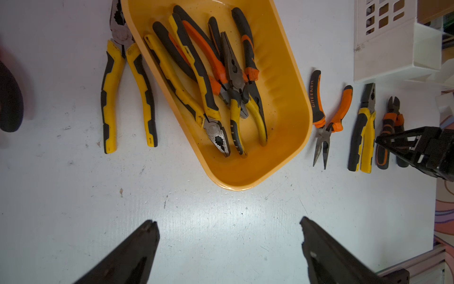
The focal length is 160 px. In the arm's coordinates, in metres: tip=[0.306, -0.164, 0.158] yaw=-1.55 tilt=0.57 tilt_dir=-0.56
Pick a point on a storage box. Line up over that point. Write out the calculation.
Storage box: pixel (290, 137)
Spot straight below the gripper: (195, 176)
Offset right in the picture ~ 0.138 m
Offset up in the picture ~ 0.052 m
Picture right, in the arm's axes = (cos(yaw), sin(yaw)) = (cos(-1.55), sin(-1.55)) = (0.021, -1.000)
Picture up, in the arm's axes = (-sin(yaw), cos(yaw)) = (1.000, 0.021)
Move = offset right * picture right + offset up * picture up = 0.138 * (0.021, -1.000) + 0.052 * (1.000, 0.021) = (0.055, -0.137) m
New position = tip + move = (0.306, -0.164) + (0.055, -0.137) = (0.361, -0.301) m
Length of the move = sqrt(0.055**2 + (-0.137)**2) = 0.148 m
Lined up already (within 0.02 m)? 0.148 >= 0.02, so no
